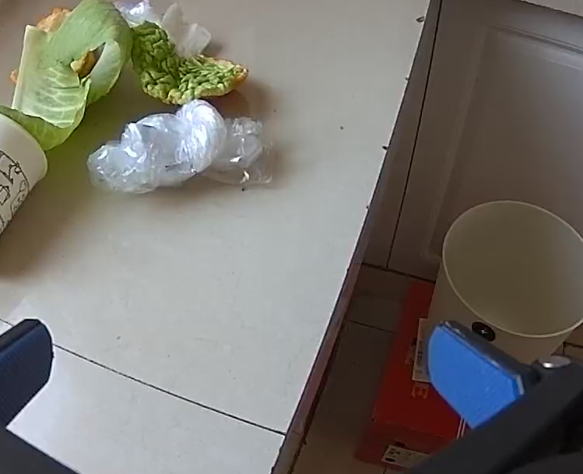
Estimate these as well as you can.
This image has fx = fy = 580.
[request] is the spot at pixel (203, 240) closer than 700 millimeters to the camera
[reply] yes
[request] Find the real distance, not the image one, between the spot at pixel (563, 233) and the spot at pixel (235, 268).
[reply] The estimated distance from the spot at pixel (235, 268) to the spot at pixel (563, 233) is 674 millimeters.
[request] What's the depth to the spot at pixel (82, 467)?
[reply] Looking through the camera, the spot at pixel (82, 467) is about 246 millimeters away.
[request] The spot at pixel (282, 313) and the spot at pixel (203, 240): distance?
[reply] The segment joining the spot at pixel (282, 313) and the spot at pixel (203, 240) has a length of 67 millimeters.
